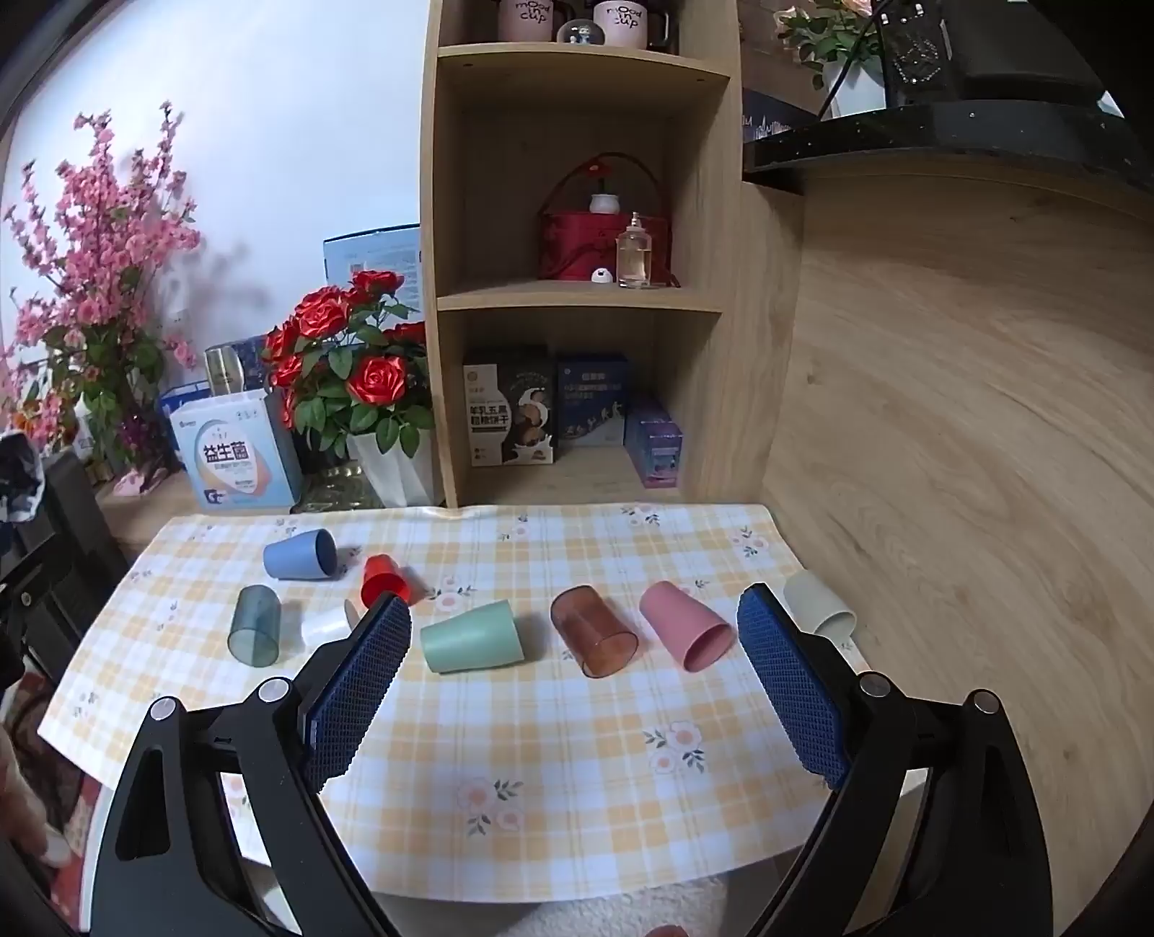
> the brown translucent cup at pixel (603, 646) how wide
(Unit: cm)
6.2 cm or so.
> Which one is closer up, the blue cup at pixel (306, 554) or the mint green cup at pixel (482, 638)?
Looks like the mint green cup.
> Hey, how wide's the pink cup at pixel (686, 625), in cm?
roughly 6.3 cm
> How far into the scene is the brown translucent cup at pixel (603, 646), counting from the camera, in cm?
About 48.5 cm.
